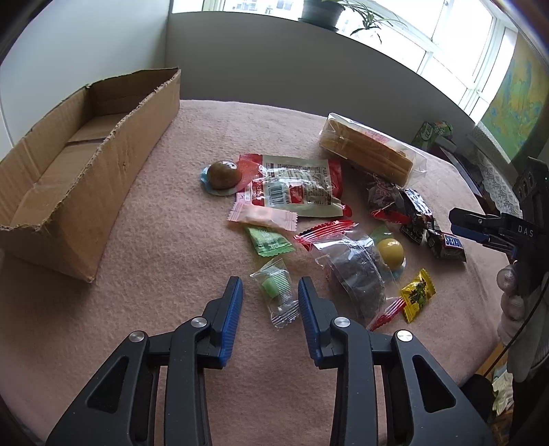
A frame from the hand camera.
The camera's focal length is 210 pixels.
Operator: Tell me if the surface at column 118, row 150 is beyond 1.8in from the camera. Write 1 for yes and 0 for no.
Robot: 1
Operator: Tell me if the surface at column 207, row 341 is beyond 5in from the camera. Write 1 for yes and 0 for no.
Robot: 0
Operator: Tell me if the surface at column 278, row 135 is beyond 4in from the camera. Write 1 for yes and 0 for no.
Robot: 1
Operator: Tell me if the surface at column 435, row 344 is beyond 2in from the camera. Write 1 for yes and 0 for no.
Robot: 1
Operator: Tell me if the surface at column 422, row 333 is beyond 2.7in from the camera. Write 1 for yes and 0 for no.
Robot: 1
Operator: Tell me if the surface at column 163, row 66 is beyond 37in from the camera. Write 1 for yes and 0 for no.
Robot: 0
